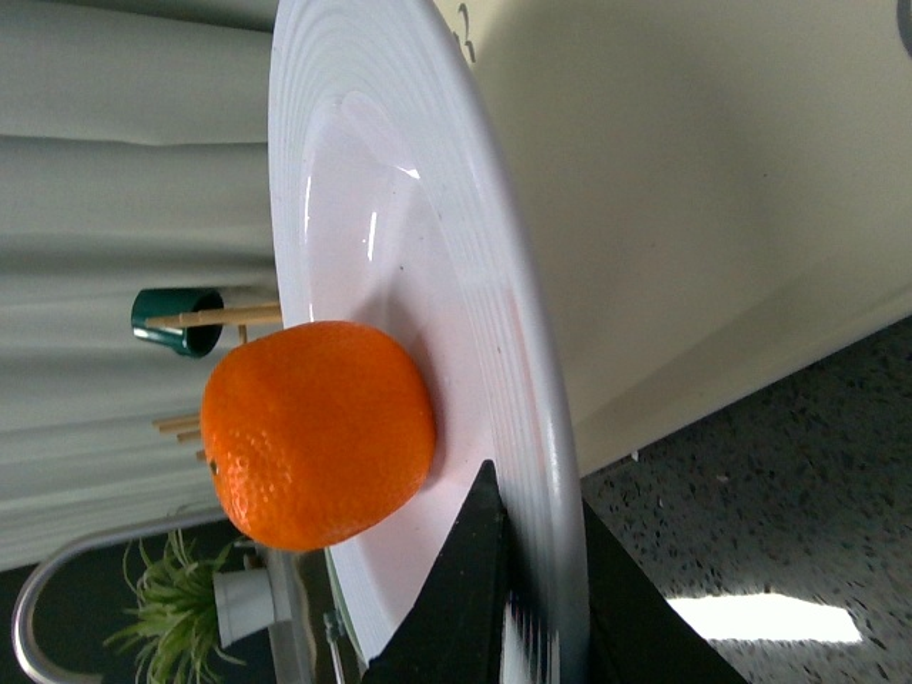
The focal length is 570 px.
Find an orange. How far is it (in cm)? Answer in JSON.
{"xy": [318, 416], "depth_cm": 14.6}
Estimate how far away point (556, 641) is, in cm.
6.8
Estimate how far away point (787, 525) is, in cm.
13.7
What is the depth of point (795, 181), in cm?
11.8
